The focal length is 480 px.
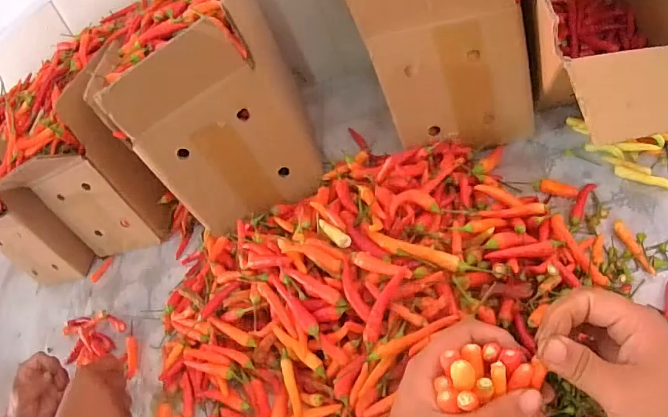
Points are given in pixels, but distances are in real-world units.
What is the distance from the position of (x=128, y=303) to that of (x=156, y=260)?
0.231 ft

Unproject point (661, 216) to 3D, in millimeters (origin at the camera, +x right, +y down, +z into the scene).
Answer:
(311, -2, 379)

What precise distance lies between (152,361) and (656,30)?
68.9 cm

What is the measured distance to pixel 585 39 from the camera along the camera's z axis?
479 mm

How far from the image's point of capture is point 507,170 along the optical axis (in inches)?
19.21

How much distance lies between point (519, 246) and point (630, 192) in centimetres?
15.2

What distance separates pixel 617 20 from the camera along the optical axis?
18.69 inches

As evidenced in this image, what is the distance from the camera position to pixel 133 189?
0.59 m

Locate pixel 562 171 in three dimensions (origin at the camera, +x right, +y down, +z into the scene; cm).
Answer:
(23.6, -4.4, 45.8)

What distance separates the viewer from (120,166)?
0.56 meters

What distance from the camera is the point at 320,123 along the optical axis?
2.168 ft

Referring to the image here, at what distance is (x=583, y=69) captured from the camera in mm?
361

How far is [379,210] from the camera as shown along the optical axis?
42.9 cm

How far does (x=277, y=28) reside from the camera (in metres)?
0.65

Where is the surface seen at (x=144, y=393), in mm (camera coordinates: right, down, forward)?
(-225, 196, 482)
